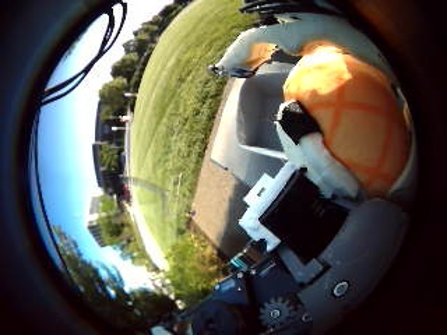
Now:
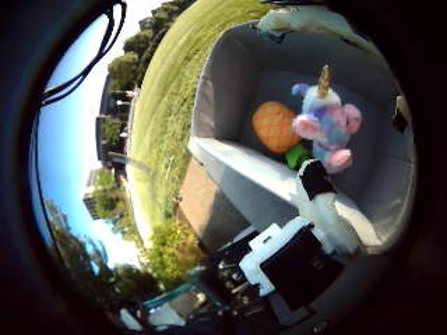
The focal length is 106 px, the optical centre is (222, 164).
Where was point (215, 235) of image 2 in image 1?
[234, 241]
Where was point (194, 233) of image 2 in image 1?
[212, 244]
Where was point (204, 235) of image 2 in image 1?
[222, 243]
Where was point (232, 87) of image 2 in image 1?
[251, 113]
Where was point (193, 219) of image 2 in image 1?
[209, 230]
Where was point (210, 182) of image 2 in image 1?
[222, 189]
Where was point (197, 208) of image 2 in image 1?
[212, 218]
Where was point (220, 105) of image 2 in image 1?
[246, 125]
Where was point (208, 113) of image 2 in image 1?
[242, 130]
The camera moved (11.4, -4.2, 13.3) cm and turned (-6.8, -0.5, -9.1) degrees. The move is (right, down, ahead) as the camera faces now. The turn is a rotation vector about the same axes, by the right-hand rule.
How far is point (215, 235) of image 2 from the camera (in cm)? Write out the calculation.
Same point in image 1: (234, 241)
Lens distortion: too large to triangulate
Depth ≈ 126.1 cm
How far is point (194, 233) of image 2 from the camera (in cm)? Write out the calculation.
Same point in image 1: (212, 244)
Lens distortion: too large to triangulate
Depth ≈ 163.2 cm
